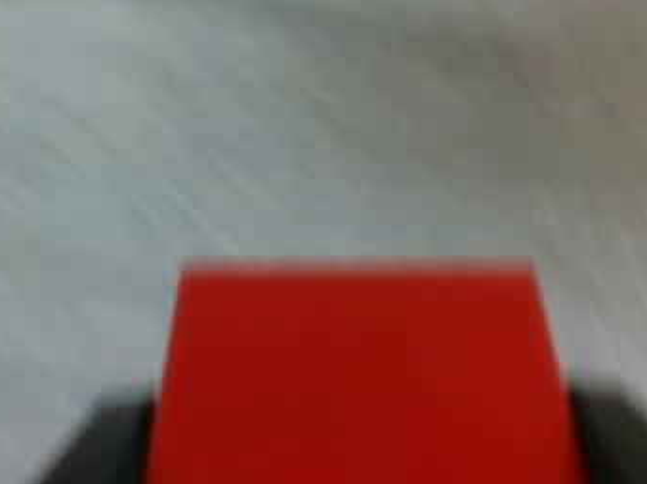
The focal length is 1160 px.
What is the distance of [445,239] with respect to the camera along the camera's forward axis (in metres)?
0.27

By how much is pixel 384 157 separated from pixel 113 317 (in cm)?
7.5

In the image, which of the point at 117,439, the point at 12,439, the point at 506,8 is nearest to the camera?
the point at 117,439

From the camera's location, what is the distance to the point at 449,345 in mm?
121

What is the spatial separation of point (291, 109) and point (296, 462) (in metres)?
0.16

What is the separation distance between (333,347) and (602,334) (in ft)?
0.54

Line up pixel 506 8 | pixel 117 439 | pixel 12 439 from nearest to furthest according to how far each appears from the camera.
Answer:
pixel 117 439 → pixel 506 8 → pixel 12 439

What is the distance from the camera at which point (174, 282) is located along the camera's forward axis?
0.27 m

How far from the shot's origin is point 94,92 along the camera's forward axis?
26.2 cm

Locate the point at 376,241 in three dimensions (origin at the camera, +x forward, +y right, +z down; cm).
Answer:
(26.8, 1.2, 0.0)

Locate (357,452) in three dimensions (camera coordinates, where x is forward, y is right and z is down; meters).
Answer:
(0.109, 0.003, 0.020)

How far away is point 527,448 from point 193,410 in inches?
1.25

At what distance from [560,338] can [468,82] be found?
0.209 feet

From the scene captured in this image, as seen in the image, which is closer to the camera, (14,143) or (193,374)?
(193,374)

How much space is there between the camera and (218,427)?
111 millimetres

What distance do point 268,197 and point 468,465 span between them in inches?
6.44

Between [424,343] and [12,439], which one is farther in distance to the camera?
[12,439]

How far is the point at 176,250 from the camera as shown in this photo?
27.1cm

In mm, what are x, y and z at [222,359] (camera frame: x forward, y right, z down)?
(118, -10, 12)

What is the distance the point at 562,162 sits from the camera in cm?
26.2

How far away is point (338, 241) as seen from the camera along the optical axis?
0.881ft

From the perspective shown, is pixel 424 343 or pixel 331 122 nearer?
pixel 424 343

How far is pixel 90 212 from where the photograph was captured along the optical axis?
0.27 meters
